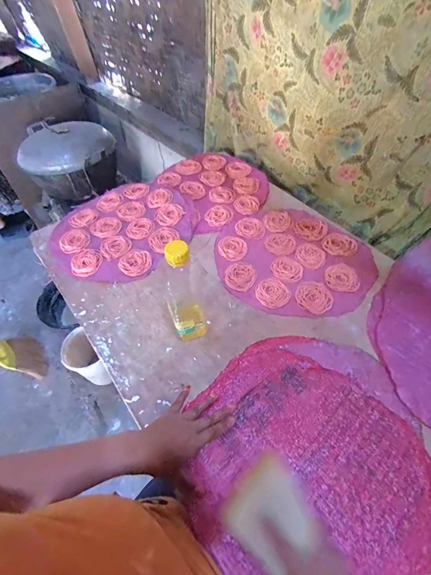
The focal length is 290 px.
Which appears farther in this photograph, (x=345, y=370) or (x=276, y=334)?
(x=276, y=334)

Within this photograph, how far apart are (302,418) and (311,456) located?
54mm

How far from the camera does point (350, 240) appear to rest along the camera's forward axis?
0.712 meters

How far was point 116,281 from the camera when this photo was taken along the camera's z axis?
2.200ft

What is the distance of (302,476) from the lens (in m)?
0.429

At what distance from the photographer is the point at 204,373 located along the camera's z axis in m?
0.537

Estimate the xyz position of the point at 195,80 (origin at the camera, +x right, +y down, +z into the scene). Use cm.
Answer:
(-8.2, -85.9, 119.7)

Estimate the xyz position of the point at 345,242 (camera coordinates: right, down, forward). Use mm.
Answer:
(317, -109, 705)

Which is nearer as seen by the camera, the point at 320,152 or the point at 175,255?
the point at 175,255

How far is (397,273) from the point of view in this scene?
0.651 meters

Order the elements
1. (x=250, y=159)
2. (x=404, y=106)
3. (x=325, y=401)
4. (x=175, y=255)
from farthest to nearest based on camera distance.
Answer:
(x=250, y=159) → (x=404, y=106) → (x=325, y=401) → (x=175, y=255)

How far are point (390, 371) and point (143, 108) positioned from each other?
167.0 centimetres

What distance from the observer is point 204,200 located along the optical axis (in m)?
0.821

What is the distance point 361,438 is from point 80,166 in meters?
1.456

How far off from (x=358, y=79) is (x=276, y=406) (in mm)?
671

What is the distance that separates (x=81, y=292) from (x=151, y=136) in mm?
1158

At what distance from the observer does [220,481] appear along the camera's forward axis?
0.433 m

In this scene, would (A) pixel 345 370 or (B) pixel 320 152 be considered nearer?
(A) pixel 345 370

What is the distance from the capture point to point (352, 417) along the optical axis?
47.1 cm

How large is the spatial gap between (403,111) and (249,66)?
1.419 ft

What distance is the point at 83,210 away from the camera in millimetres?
812

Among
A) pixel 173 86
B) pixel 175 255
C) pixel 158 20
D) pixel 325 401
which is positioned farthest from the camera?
pixel 173 86

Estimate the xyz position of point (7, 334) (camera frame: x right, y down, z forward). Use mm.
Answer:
(-1432, 325, 1984)
